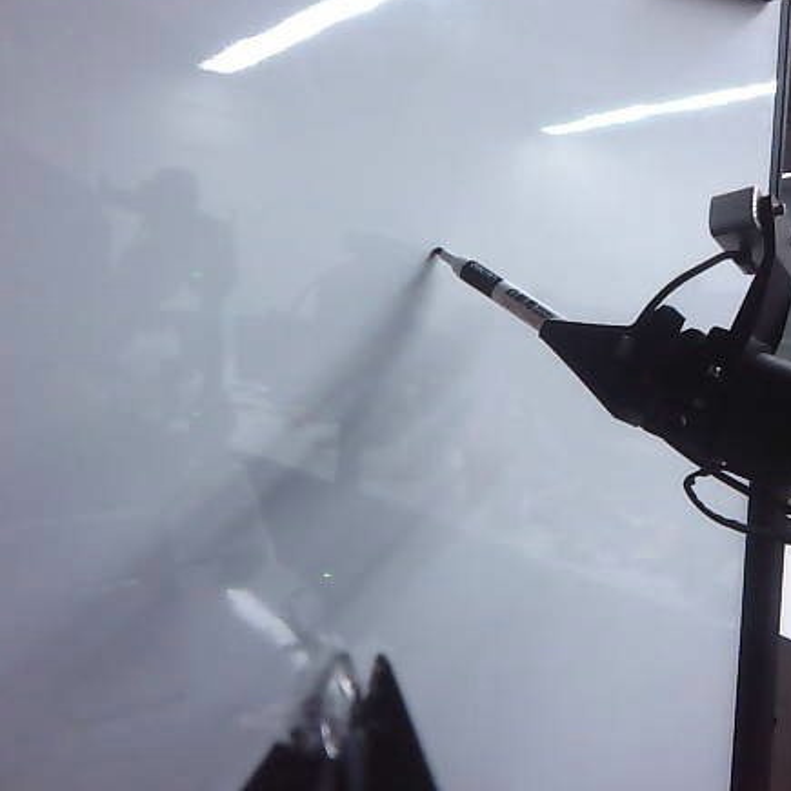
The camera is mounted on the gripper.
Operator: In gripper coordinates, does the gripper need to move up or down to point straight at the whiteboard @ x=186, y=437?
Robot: down
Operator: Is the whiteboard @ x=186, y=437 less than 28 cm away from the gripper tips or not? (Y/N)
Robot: N
